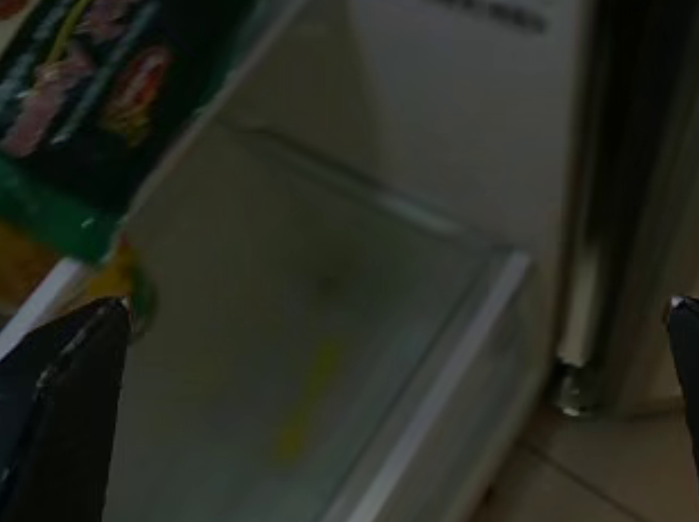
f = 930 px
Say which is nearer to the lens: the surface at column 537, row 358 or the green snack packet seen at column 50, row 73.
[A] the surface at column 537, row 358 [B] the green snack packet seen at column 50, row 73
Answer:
[B] the green snack packet seen at column 50, row 73
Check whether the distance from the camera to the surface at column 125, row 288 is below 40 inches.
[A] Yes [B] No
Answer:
[A] Yes
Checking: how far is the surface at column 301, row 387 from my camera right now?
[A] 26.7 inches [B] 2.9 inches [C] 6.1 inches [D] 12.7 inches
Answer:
[A] 26.7 inches
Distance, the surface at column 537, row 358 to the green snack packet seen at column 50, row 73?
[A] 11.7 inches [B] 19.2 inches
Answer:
[B] 19.2 inches
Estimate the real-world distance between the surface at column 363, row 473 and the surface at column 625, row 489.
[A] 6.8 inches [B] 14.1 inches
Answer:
[B] 14.1 inches
